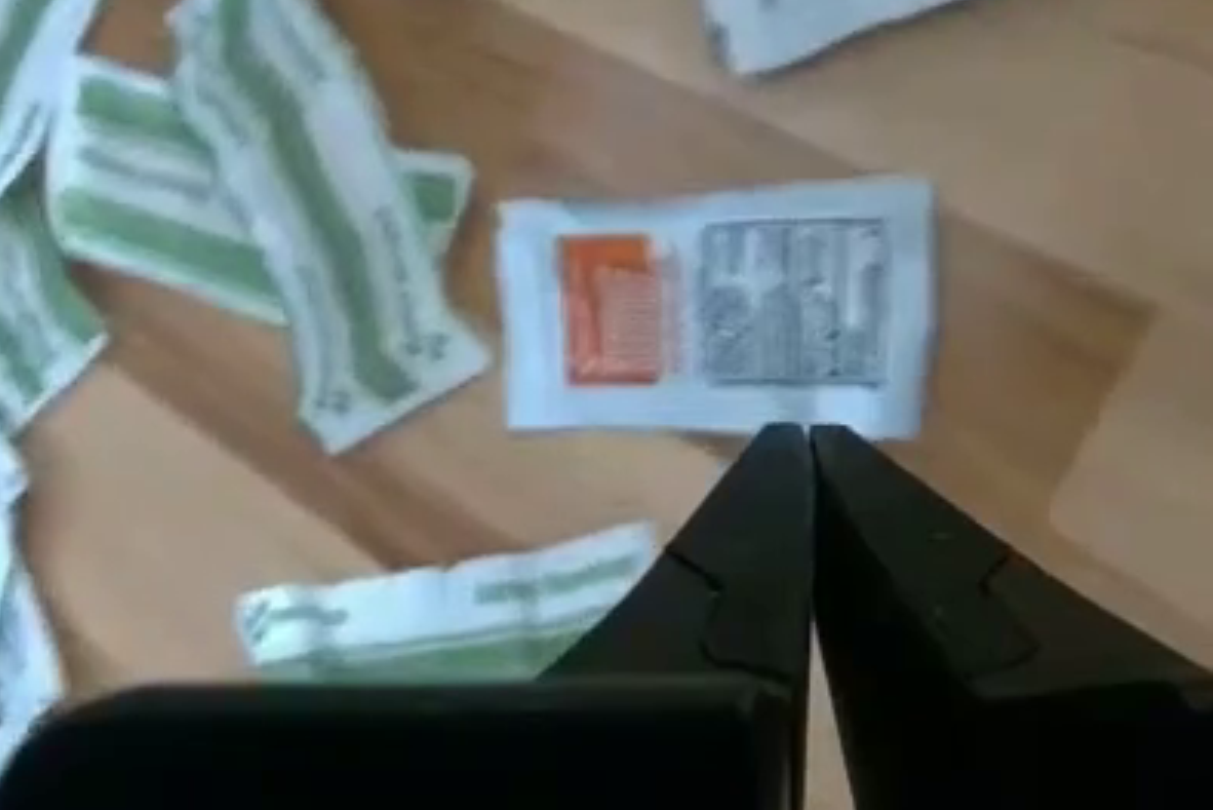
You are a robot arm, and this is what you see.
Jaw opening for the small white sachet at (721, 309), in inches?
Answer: It measures about 1.2 in.
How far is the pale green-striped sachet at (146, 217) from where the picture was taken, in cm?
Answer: It's roughly 17.3 cm from the lens.
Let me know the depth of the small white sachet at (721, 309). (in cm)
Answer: Close to 13.3 cm.
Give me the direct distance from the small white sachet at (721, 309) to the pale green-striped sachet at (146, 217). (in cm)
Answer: I'd say 11.0 cm.
